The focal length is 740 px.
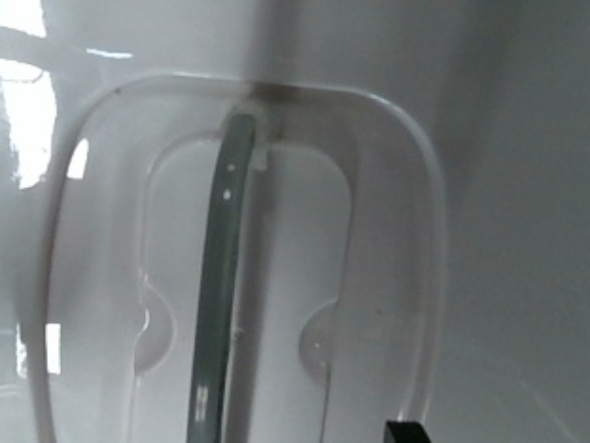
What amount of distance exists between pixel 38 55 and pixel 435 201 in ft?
0.340

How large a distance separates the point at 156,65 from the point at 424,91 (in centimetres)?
6.5

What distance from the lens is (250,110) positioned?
176 mm

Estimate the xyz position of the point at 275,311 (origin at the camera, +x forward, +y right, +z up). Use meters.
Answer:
(0.189, -0.006, -0.023)

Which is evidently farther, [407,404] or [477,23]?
[407,404]

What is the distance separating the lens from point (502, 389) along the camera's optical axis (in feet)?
0.668

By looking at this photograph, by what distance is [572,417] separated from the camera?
20.8cm

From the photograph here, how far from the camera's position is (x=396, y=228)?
0.188 m

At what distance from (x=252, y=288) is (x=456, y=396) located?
63mm

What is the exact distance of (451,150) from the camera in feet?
0.605

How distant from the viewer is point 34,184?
0.175 metres

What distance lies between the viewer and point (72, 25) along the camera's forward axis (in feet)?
0.545

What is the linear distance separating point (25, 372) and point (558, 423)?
0.142 metres

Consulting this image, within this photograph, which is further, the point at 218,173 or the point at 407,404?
the point at 407,404

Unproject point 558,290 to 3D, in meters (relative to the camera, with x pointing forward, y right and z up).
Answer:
(0.198, 0.067, -0.017)

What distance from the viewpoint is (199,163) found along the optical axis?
0.581 ft

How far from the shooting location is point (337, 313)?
19.2 centimetres

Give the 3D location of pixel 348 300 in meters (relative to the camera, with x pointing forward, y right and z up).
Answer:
(0.191, 0.013, -0.020)

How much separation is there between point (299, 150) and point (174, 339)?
0.188 feet
